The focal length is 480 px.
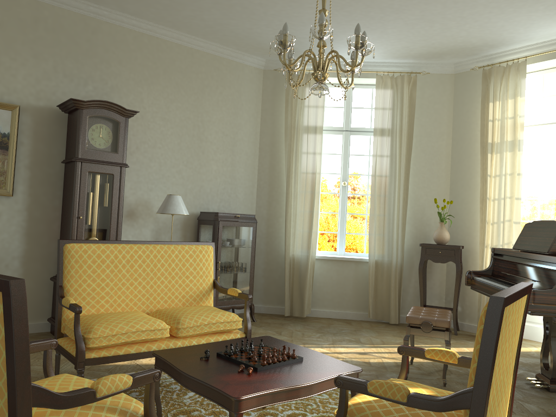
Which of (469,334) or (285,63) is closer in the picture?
(285,63)

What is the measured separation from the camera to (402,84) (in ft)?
21.6

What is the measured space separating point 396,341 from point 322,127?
9.81ft

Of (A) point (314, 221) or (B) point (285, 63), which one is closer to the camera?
(B) point (285, 63)

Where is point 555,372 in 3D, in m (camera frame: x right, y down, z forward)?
(2.33, 1.38, 4.05)

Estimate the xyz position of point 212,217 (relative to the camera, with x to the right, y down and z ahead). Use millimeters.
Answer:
(-812, 110, 5928)

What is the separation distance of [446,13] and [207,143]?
128 inches

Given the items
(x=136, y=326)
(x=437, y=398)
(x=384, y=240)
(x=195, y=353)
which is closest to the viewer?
(x=437, y=398)

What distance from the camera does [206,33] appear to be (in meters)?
6.02

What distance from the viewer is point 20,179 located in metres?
4.98

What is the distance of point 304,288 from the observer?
6.51 m

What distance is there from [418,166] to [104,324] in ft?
16.1

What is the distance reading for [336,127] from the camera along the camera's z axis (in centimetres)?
713

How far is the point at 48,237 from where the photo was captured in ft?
16.9

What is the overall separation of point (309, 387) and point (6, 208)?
3918 mm

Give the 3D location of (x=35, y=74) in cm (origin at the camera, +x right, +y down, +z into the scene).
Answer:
(-255, -141, 506)

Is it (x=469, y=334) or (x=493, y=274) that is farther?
(x=469, y=334)

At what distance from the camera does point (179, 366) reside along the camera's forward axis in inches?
102

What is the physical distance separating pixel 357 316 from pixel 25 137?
4.67 m

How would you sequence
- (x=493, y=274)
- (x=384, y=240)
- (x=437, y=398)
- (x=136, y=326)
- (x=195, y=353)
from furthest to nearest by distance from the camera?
(x=384, y=240)
(x=493, y=274)
(x=136, y=326)
(x=195, y=353)
(x=437, y=398)

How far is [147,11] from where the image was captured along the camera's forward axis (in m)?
5.44

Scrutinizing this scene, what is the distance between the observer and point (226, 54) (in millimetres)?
6505

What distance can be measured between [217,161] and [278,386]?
14.7 ft
